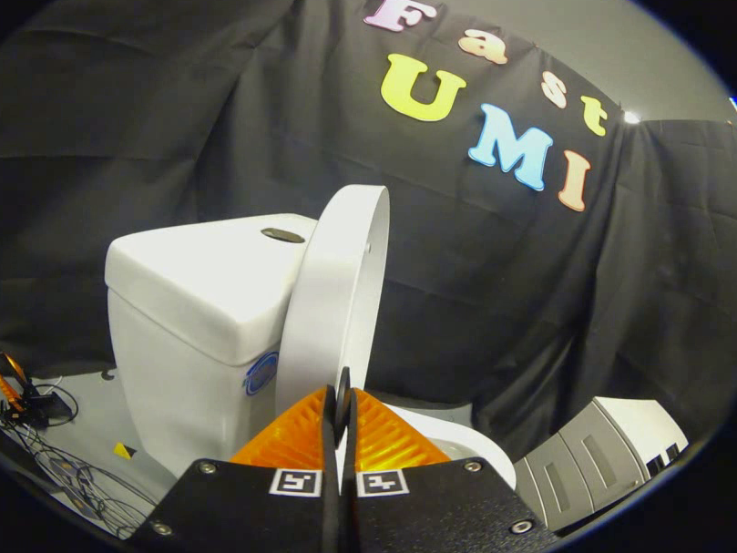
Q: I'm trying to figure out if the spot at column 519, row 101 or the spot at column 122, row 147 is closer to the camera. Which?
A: the spot at column 122, row 147
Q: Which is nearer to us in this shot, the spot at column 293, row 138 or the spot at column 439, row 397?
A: the spot at column 293, row 138
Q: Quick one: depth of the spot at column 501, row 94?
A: 946 millimetres
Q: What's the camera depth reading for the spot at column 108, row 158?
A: 499 millimetres
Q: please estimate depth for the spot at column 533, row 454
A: 529 millimetres
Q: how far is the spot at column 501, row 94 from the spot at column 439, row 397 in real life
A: 1499 millimetres
